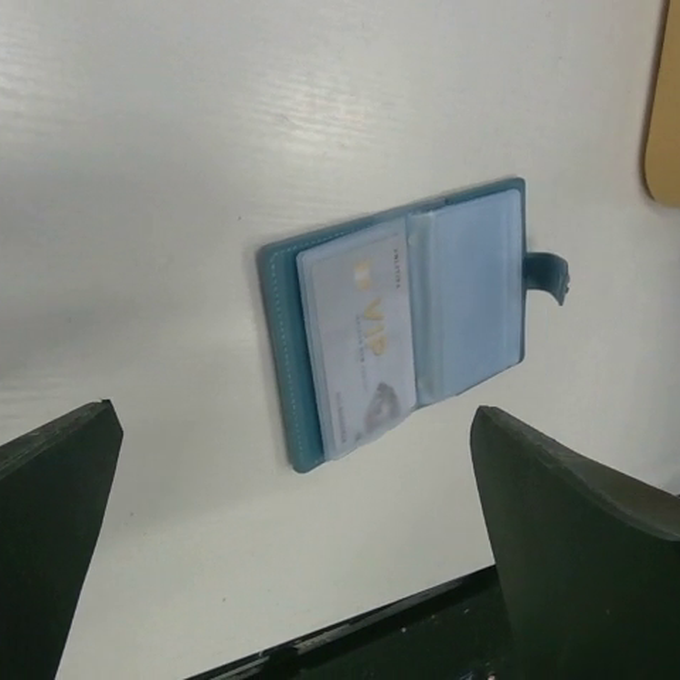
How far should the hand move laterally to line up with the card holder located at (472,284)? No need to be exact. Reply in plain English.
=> The sideways correction needed to align the end effector with the card holder located at (472,284) is 81mm right.
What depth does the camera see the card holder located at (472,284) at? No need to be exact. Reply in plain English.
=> The distance between the lens and the card holder located at (472,284) is 306mm.
